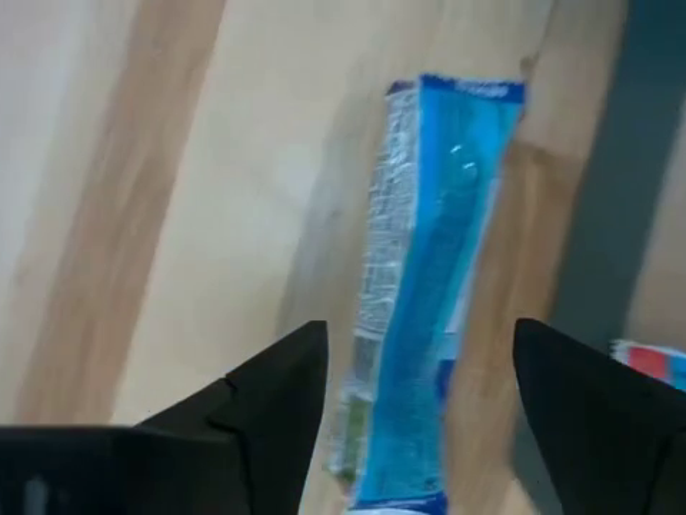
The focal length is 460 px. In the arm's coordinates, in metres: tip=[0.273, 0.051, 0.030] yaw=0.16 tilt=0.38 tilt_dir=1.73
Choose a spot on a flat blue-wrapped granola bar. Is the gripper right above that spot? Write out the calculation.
Flat blue-wrapped granola bar: at (425, 272)
Spot straight below the gripper: (419, 333)
Error right in the image ≈ 0.002 m
Error up in the image ≈ 0.016 m
Image right, in the arm's axes = (cos(yaw), sin(yaw)) = (cos(0.16), sin(0.16)) = (0.987, 0.159)
Image up, in the arm's axes = (-sin(yaw), cos(yaw)) = (-0.159, 0.987)
Move = error right × image right + error up × image up = 0.002 × (0.987, 0.159) + 0.016 × (-0.159, 0.987) = (-0.001, 0.016) m
Target = tip + move = (0.273, 0.051) + (-0.001, 0.016) = (0.272, 0.067) m
Length of the move = √((-0.001)² + 0.016²) = 0.016 m
Lined up (within 0.02 m)? 0.016 < 0.02, so yes
